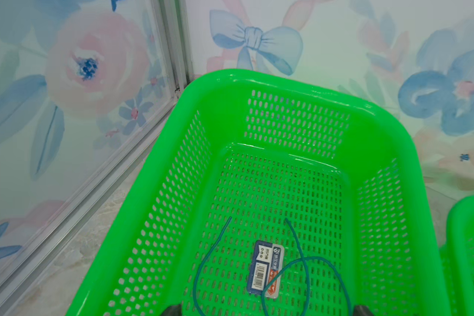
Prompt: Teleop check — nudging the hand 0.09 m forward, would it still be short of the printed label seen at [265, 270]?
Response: Yep.

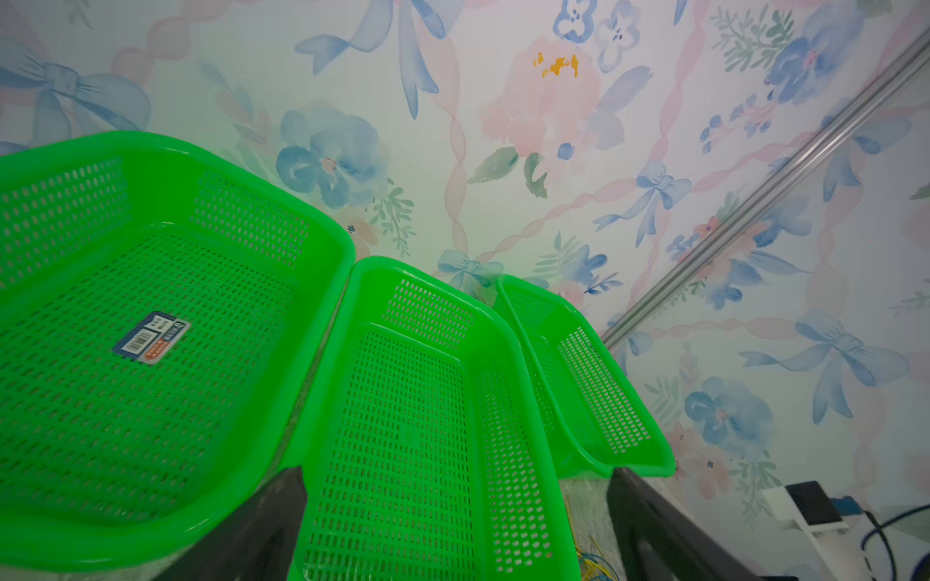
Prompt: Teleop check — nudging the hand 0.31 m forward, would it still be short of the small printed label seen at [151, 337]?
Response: Nope.

